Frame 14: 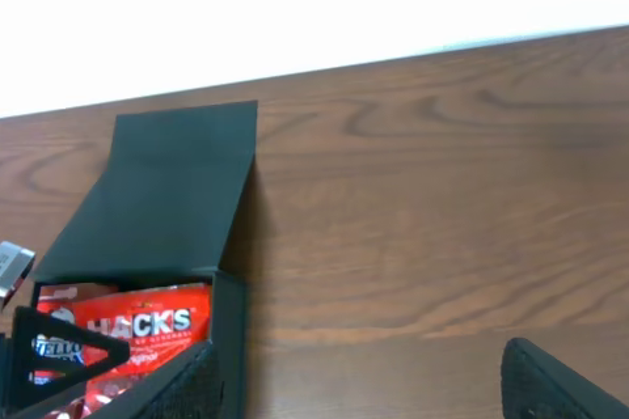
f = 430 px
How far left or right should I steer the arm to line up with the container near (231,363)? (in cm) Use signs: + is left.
12.6
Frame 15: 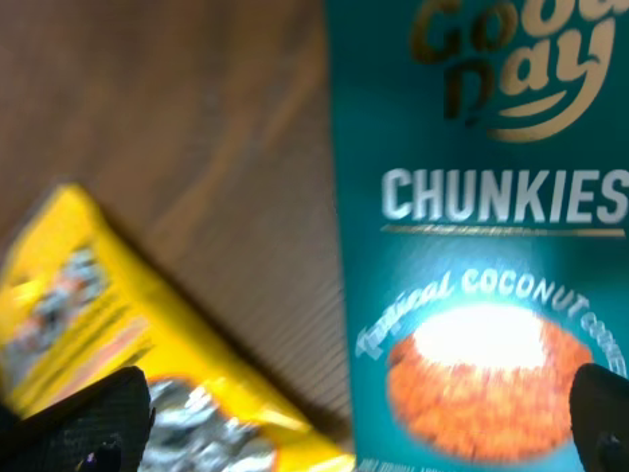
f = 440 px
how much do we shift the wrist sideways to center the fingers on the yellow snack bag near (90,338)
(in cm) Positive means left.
10.5
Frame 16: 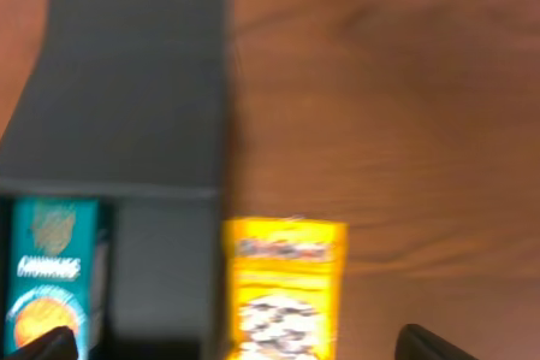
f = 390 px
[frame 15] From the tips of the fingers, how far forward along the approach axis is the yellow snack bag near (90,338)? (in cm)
6.8
